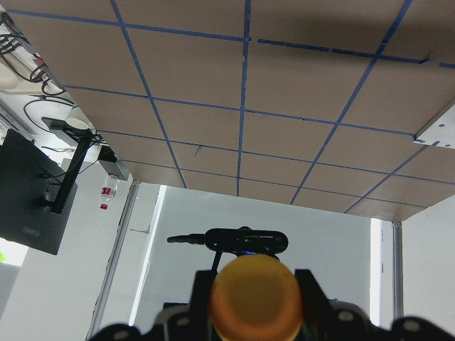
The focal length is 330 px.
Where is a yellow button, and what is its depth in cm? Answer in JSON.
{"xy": [257, 305], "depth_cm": 13.4}
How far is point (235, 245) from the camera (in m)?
0.378
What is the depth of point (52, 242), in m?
1.319
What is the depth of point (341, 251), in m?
1.845
